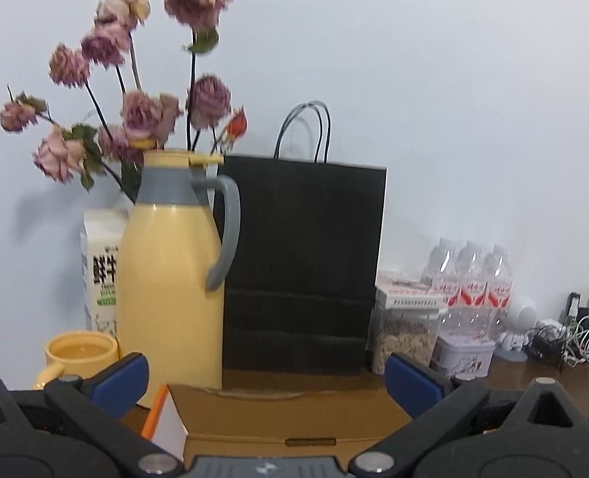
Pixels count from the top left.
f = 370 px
1. the depth at point (126, 348)? Answer in metres. A rough figure will do. Format: JSON
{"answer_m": 0.40}
2. From where this photo was taken, how far away is point (112, 180)? Answer in metres. A rough figure will do. Format: JSON
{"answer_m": 0.62}
3. In this image, is point (122, 446) over 0.036 m away from the camera? Format: JSON
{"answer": true}
4. Please report the distance between the lens and point (261, 46). Answer in metres. A rough figure will do. Format: JSON
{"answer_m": 0.61}
5. What is the depth value of point (520, 48)? Answer in metres. A rough figure will do. Format: JSON
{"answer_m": 0.64}
